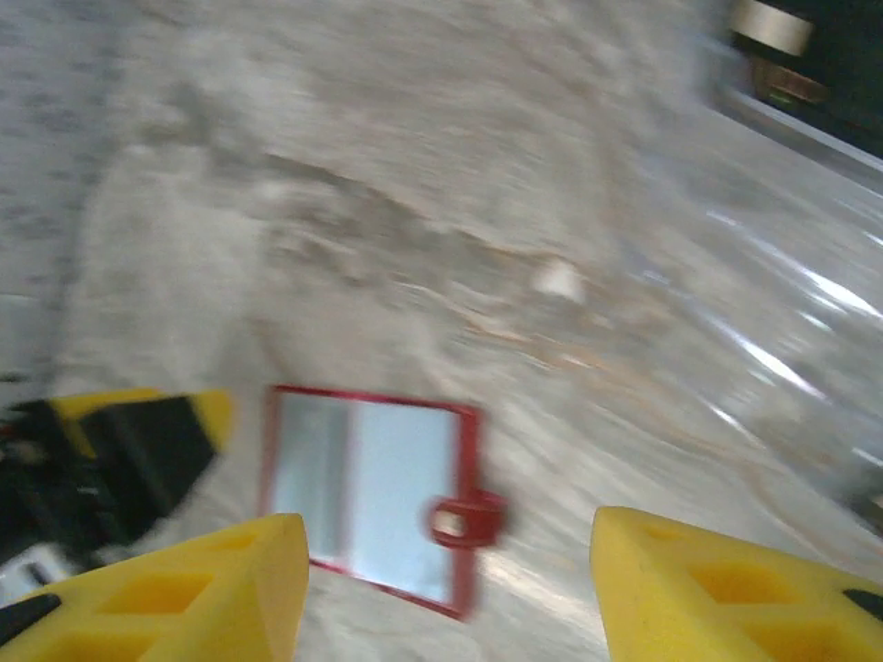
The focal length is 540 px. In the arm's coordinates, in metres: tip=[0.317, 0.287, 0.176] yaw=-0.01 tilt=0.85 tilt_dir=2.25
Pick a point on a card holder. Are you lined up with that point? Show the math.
Card holder: pixel (373, 490)
Spot straight below the gripper: (671, 470)
Gap right in the image ≈ -0.160 m
Gap up in the image ≈ -0.016 m
Image right, in the arm's axes = (cos(yaw), sin(yaw)) = (cos(-0.01), sin(-0.01)) = (1.000, -0.010)
Image up, in the arm's axes = (-sin(yaw), cos(yaw)) = (0.010, 1.000)
Move = gap right × image right + gap up × image up = -0.160 × (1.000, -0.010) + (-0.016) × (0.010, 1.000) = (-0.160, -0.014) m
New position = tip + move = (0.317, 0.287) + (-0.160, -0.014) = (0.157, 0.273) m
Distance to move = √((-0.160)² + (-0.014)²) = 0.161 m
Lined up (within 0.02 m)? 0.161 ≥ 0.02, so no
